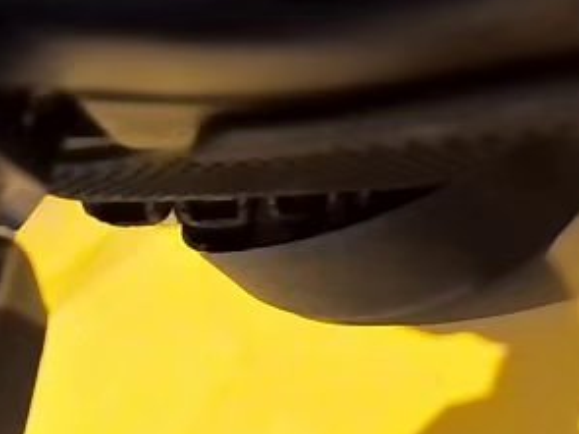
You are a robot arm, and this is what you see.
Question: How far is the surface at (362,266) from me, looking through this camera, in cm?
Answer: Approx. 13.4 centimetres.

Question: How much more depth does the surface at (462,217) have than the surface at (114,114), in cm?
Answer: Approx. 7.1 centimetres.

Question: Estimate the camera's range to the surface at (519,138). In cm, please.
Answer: Approx. 7.4 centimetres.

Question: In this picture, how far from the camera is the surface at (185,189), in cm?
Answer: Approx. 7.6 centimetres.

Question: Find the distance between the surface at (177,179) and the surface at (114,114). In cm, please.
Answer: Approx. 1.5 centimetres.

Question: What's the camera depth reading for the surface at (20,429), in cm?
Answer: Approx. 6.5 centimetres.

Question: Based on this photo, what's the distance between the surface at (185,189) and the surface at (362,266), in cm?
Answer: Approx. 6.6 centimetres.

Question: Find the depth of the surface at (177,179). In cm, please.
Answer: Approx. 7.4 centimetres.

